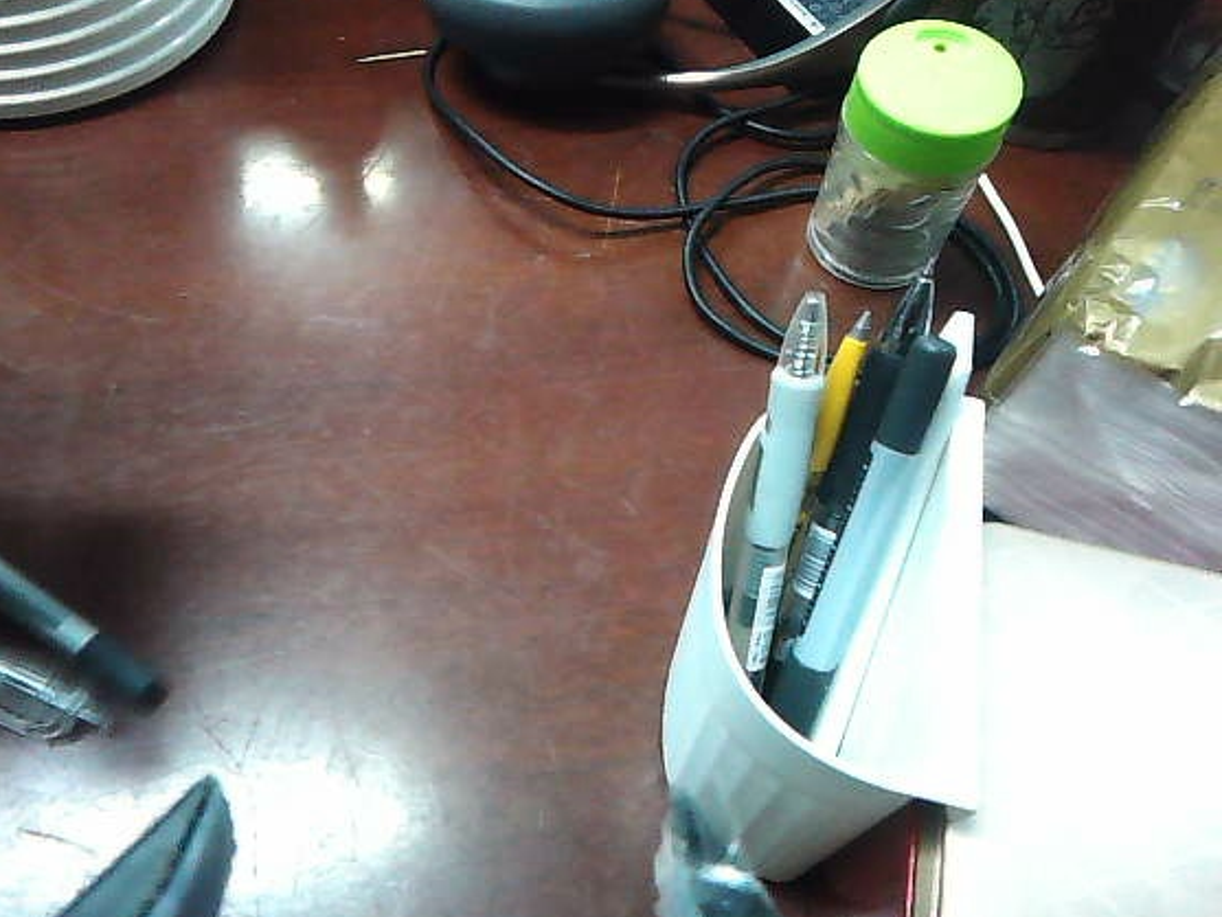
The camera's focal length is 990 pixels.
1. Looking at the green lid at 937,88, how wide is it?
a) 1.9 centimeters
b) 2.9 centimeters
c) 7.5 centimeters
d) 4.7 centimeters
d
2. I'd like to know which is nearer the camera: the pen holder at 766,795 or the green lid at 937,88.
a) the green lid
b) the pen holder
b
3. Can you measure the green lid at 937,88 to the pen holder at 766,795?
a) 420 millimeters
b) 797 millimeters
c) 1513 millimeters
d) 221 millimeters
d
